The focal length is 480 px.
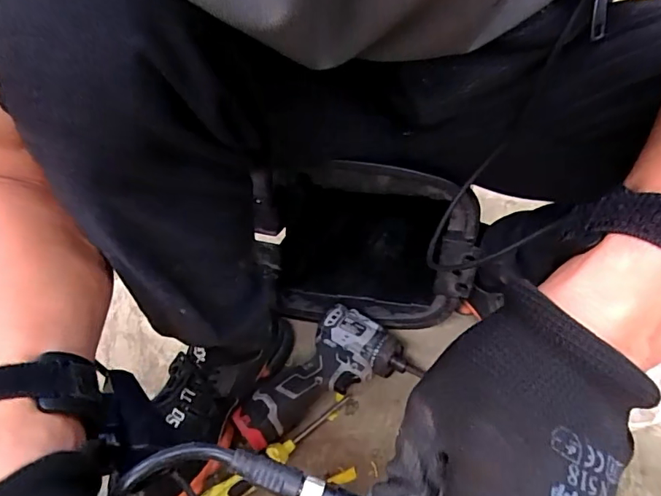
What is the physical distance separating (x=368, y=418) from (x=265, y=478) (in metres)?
0.34

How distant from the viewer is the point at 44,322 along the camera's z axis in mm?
254

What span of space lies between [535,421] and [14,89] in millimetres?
264

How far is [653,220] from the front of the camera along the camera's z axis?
0.17 metres

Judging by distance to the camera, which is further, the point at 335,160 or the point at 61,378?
the point at 335,160

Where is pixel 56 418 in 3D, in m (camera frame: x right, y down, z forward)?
(-0.127, 0.079, 0.220)

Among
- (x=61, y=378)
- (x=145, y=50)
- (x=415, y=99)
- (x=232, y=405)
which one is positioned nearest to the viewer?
(x=145, y=50)

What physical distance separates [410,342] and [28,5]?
1.707ft

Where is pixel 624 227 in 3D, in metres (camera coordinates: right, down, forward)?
(0.108, -0.008, 0.175)

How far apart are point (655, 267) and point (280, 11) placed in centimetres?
18.8

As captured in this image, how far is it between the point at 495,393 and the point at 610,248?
0.07 meters

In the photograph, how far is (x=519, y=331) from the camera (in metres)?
0.17

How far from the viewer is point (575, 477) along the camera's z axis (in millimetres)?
153

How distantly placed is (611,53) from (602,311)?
0.24m

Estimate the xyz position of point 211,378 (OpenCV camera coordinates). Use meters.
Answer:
(-0.122, 0.135, 0.491)

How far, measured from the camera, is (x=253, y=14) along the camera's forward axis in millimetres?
222

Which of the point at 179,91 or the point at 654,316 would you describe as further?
the point at 179,91

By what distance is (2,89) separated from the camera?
229mm

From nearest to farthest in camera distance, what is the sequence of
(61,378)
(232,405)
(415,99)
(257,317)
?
(61,378), (415,99), (257,317), (232,405)

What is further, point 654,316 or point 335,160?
point 335,160

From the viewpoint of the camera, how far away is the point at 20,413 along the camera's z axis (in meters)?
0.21

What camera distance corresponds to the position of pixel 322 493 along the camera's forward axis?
0.23m

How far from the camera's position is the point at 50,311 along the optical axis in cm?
26.1
